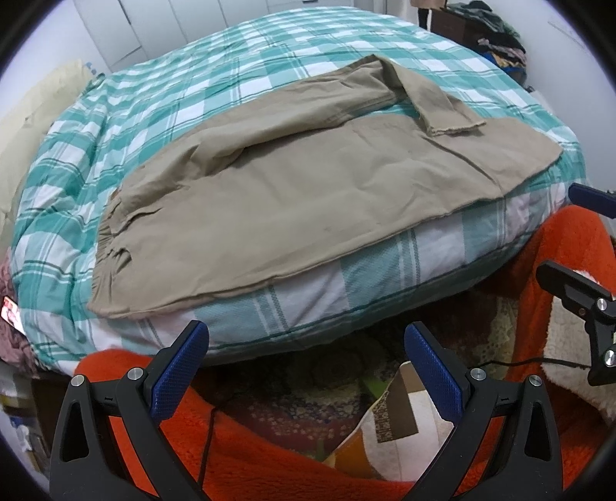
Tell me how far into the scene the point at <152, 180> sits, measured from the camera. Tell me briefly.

Along the camera's viewing axis, the point at <152, 180> is 32.4 centimetres out.

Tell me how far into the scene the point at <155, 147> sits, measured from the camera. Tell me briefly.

Along the camera's viewing axis, the point at <155, 147> is 42.4 centimetres out.

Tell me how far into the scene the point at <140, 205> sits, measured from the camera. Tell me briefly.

Along the camera's viewing axis, the point at <140, 205> is 32.3 centimetres out.

